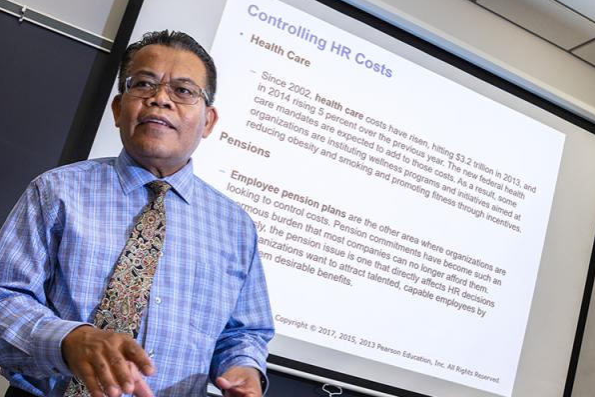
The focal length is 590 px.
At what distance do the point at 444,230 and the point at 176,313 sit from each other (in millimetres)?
1382

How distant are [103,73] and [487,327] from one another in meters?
1.67

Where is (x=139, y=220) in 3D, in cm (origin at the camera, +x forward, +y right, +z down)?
(117, -31, 4)

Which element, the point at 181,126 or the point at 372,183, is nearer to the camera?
the point at 181,126

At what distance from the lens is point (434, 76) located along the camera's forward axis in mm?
2318

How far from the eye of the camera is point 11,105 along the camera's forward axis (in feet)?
6.17

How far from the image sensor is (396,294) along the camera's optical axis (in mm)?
2135

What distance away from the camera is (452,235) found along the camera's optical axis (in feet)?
7.39

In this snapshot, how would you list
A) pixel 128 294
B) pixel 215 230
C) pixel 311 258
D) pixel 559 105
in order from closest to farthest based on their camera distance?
pixel 128 294, pixel 215 230, pixel 311 258, pixel 559 105

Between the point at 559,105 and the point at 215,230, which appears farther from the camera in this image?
the point at 559,105

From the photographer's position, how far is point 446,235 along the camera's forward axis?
225 cm

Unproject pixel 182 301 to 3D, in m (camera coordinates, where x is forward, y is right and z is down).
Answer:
(1.14, -0.22, 0.20)

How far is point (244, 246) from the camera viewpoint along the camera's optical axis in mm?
1332

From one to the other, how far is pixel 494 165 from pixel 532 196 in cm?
23

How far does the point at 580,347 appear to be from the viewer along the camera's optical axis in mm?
2439

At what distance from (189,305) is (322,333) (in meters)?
0.96

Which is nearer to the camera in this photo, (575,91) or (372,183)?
(372,183)

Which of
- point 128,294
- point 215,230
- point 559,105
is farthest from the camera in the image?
point 559,105

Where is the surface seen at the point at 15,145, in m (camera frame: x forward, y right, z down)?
(1.87, -0.86, -0.16)

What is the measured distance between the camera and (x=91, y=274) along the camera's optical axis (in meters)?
1.08

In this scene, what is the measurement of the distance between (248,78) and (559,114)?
1.37 m

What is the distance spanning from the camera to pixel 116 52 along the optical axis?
1.92m

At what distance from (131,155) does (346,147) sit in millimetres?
1061
